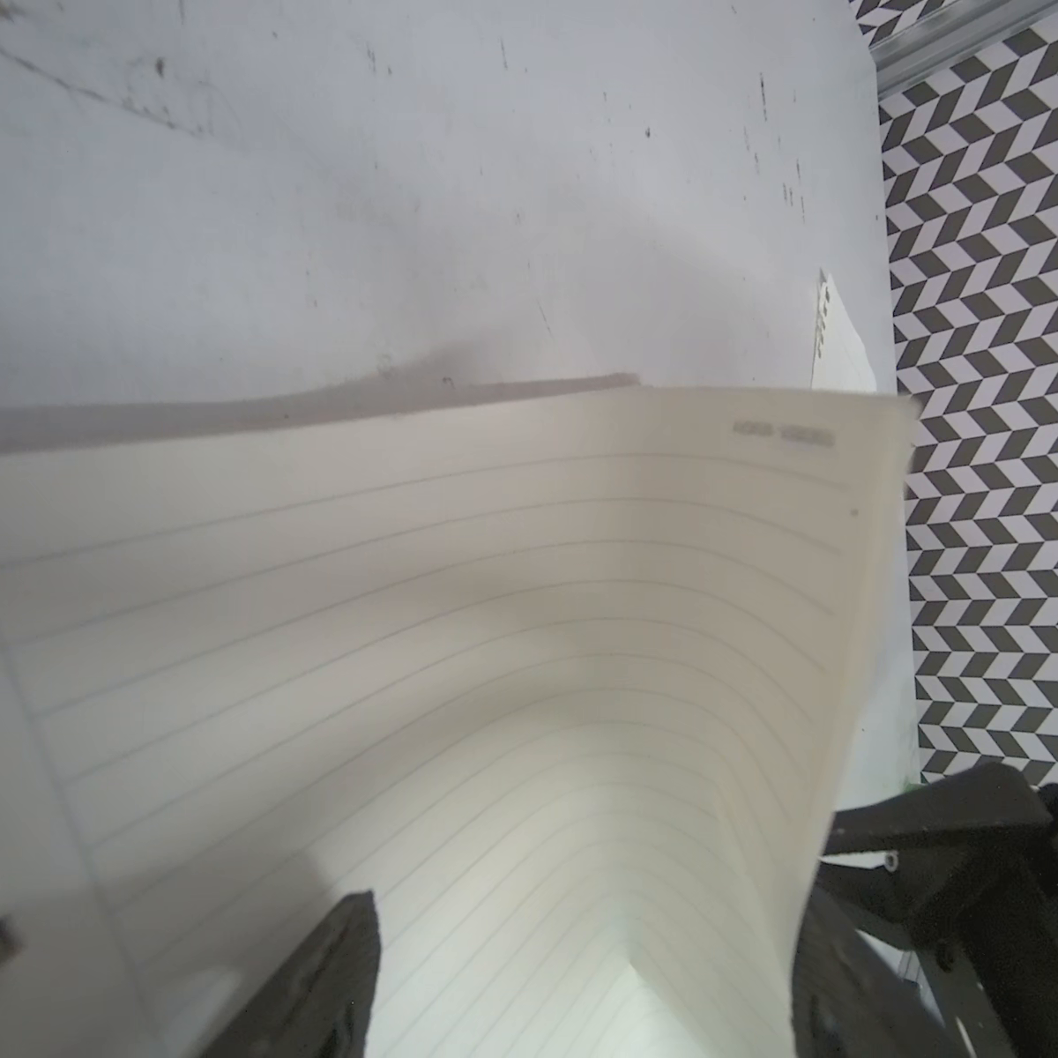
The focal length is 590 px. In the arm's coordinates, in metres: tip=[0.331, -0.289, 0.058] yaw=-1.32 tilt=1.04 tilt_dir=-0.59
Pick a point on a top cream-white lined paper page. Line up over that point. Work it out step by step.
Top cream-white lined paper page: pixel (463, 659)
Spot straight below the gripper: (415, 851)
Error right in the picture ≈ 0.010 m
Error up in the picture ≈ 0.034 m
Picture right, in the arm's axes = (cos(yaw), sin(yaw)) = (cos(-1.32), sin(-1.32)) = (0.248, -0.969)
Picture up, in the arm's axes = (-sin(yaw), cos(yaw)) = (0.969, 0.248)
Move = error right × picture right + error up × picture up = 0.010 × (0.248, -0.969) + 0.034 × (0.969, 0.248) = (0.035, -0.001) m
Goal = tip + move = (0.331, -0.289) + (0.035, -0.001) = (0.366, -0.290) m
Distance to move = √(0.035² + (-0.001)²) = 0.035 m
Lined up before moving (within 0.02 m)? 0.035 ≥ 0.02, so no
